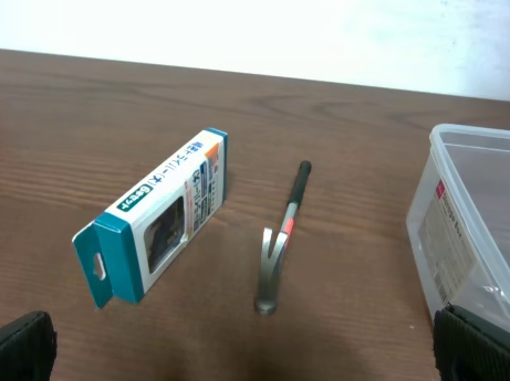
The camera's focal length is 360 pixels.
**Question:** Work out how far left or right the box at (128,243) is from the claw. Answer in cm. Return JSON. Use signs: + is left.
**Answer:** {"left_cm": 7.9}

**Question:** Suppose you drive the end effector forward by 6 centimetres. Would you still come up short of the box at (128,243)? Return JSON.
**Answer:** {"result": true}

